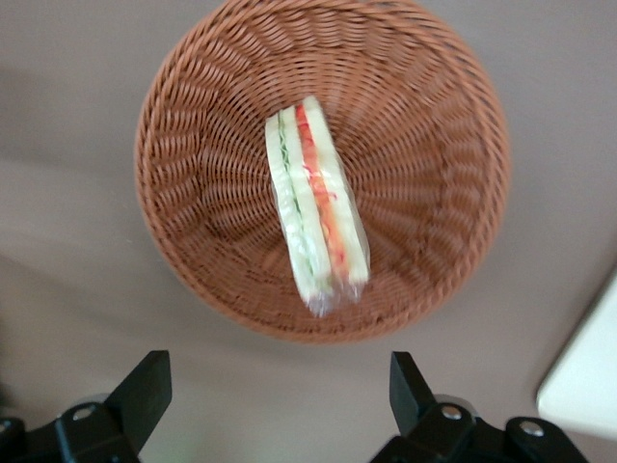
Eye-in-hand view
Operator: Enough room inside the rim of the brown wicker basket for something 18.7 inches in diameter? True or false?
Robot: false
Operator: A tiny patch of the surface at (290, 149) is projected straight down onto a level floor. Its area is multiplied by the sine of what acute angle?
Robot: 45°
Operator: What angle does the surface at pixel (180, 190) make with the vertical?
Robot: 30°
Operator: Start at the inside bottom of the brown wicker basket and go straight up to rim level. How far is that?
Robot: 1.9 inches
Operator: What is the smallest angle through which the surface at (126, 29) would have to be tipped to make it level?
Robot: 0°
